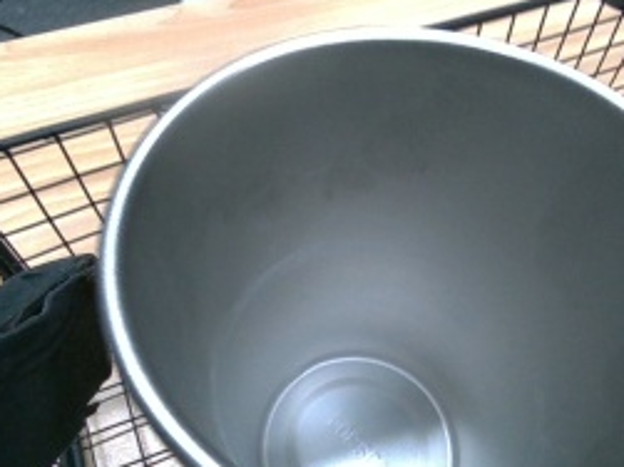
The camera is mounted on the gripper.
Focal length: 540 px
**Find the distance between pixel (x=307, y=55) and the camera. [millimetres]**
94mm

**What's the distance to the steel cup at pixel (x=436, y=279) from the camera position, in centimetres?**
13.0cm

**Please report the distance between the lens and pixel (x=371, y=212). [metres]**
0.124m

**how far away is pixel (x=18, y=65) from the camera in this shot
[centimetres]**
27.1cm

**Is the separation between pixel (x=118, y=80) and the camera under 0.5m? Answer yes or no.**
yes

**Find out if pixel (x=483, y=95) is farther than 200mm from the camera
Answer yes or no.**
no

